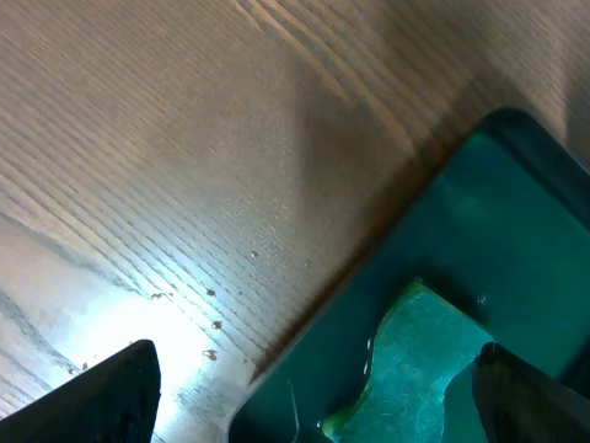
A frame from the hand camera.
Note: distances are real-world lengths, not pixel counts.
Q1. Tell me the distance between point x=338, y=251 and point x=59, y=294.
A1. Roughly 181 mm in a straight line.

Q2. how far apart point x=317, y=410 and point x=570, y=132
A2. Roughly 268 mm in a straight line.

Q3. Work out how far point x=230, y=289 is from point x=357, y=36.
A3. I'd say 189 mm.

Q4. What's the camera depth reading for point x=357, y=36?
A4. Its depth is about 266 mm.

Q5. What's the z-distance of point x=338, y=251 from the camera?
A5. Approximately 270 mm.

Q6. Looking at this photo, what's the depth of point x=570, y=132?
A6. Estimated at 278 mm.

